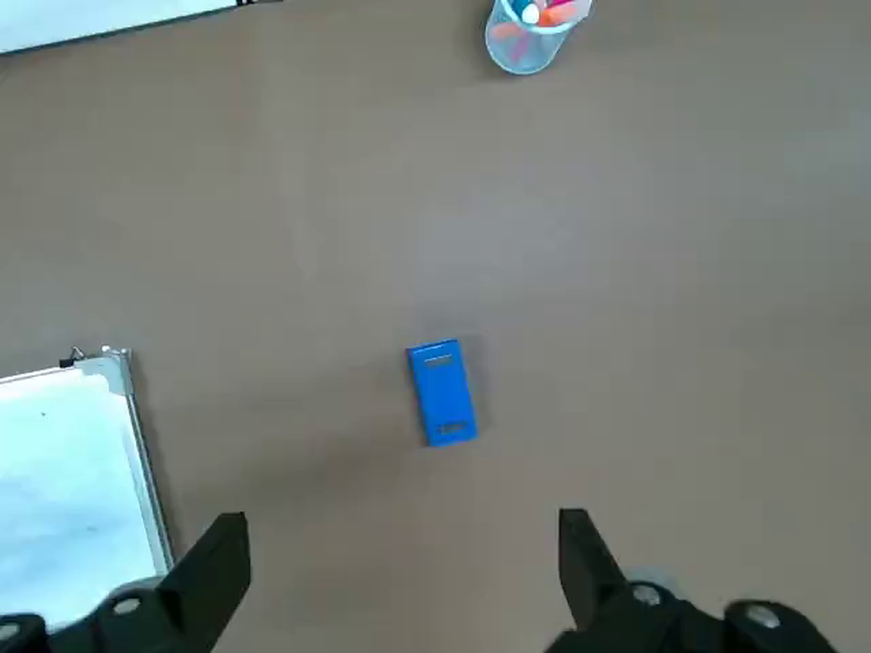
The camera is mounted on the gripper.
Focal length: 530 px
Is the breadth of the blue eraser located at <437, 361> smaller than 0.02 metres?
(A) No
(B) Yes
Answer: (A) No
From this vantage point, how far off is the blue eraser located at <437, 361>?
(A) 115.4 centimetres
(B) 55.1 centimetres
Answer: (B) 55.1 centimetres
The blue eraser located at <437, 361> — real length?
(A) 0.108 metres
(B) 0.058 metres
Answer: (A) 0.108 metres
